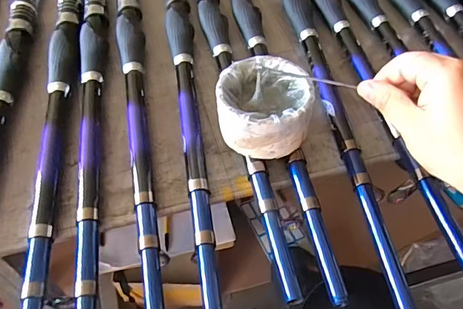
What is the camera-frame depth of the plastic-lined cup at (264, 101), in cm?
37.3
